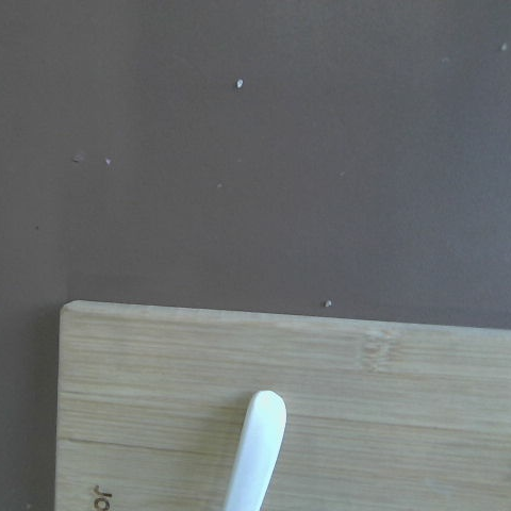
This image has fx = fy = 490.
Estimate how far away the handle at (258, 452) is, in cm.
19.6
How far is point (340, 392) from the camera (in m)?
0.22
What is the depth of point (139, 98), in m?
0.24
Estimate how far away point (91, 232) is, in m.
0.24
